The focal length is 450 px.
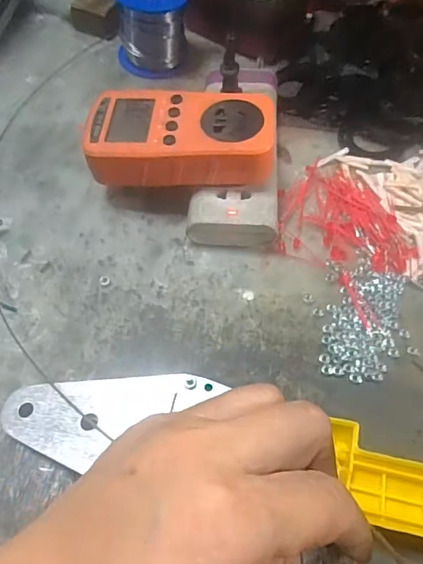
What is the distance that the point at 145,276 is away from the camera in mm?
311

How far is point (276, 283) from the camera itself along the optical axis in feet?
1.04

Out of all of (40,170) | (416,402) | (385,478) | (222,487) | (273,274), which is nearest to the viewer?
(222,487)

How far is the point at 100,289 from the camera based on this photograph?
30.2cm

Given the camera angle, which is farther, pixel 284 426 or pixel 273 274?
pixel 273 274

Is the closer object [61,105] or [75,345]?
[75,345]

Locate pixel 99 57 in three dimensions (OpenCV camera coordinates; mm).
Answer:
(-106, -214, 428)

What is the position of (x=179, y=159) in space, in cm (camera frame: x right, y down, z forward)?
(-2.1, -8.0, 29.6)

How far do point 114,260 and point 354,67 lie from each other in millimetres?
297

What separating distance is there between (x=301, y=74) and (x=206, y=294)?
0.25 meters

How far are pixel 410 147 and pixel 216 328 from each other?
9.69 inches

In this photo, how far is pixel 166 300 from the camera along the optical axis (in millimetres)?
302

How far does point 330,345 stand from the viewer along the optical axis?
29.1 cm

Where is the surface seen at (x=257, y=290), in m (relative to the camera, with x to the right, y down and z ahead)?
(0.032, 0.006, 0.311)

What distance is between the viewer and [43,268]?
12.06 inches

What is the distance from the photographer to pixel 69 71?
41.5cm

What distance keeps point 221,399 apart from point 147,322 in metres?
0.14

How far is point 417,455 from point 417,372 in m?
0.05

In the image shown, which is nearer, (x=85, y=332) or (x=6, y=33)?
(x=85, y=332)

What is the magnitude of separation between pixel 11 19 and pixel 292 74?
0.28 m

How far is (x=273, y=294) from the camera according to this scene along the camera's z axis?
12.24 inches

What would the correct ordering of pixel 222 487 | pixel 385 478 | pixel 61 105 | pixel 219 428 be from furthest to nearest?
pixel 61 105 → pixel 385 478 → pixel 219 428 → pixel 222 487

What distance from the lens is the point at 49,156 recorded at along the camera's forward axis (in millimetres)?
360
